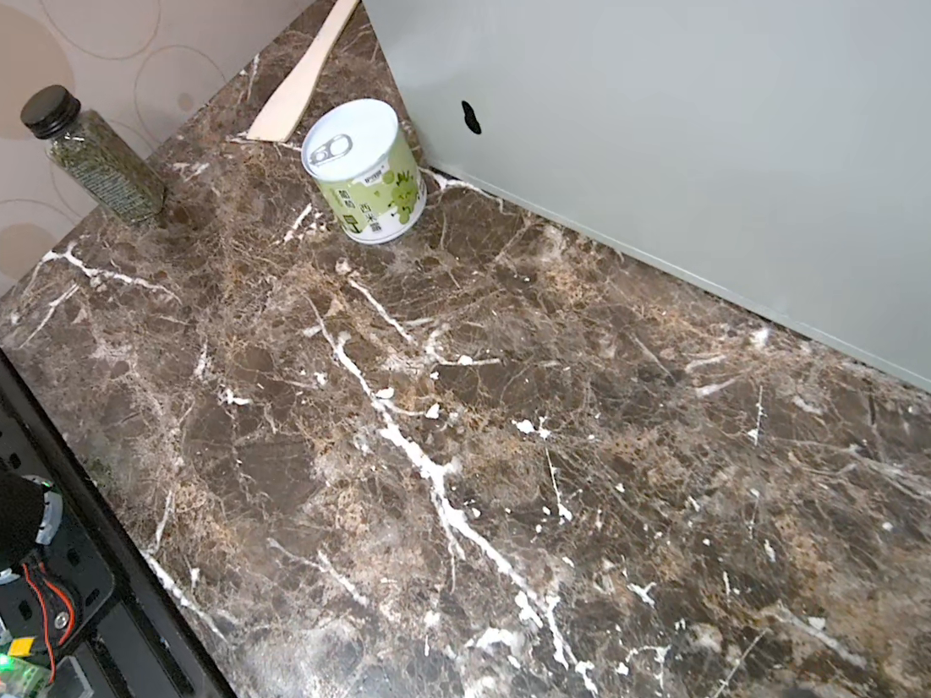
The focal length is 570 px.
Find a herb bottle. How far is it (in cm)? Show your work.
Position in the image: (89, 149)
Opposite edges: (72, 176), (116, 132)
Size in pixels = √((116 − 72)² + (176 − 132)²) = 62 px
Physical size ≈ 5.0 cm
Distance = focal length × physical size ÷ size in pixels = 570 × 5.0 ÷ 62 = 46.0 cm
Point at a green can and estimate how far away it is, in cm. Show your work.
Position in the image: (359, 164)
Opposite edges: (324, 198), (409, 146)
Size in pixels = √((409 − 324)² + (198 − 146)²) = 100 px
Physical size ≈ 7.0 cm
Distance = focal length × physical size ÷ size in pixels = 570 × 7.0 ÷ 100 = 39.9 cm
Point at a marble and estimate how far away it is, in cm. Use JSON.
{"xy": [517, 505], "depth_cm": 33.0}
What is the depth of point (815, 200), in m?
0.256
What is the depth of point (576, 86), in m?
0.296
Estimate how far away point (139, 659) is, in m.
0.348
